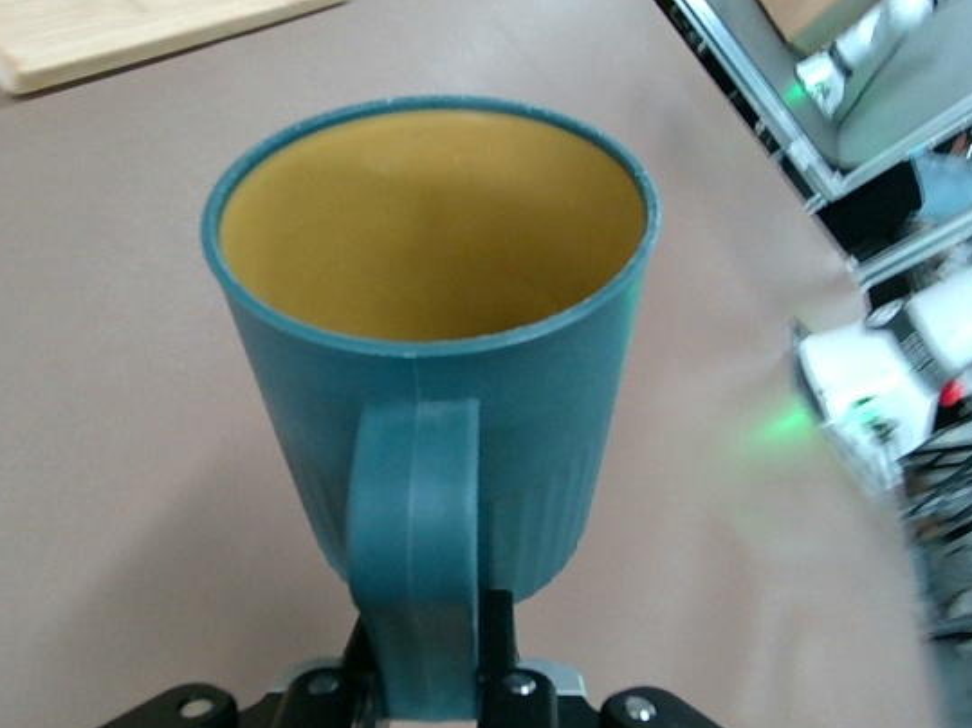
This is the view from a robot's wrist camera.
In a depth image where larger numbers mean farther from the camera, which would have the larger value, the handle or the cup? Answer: The cup
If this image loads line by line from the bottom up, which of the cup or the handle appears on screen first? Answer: The handle
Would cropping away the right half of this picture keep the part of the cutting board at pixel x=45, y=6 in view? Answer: Yes
